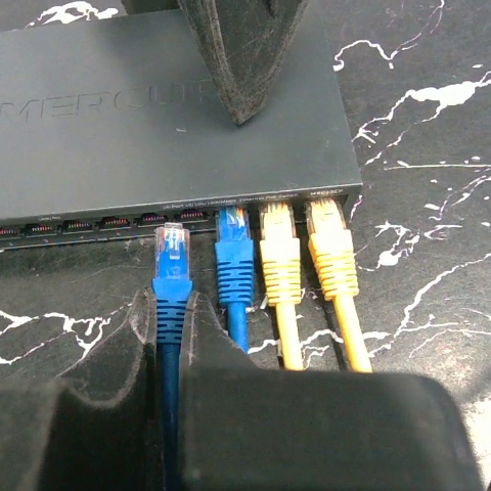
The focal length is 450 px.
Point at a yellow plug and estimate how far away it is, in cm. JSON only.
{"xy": [332, 250], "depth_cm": 14.6}
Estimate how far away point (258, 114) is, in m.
0.163
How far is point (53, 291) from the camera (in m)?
0.169
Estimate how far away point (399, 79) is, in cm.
19.5
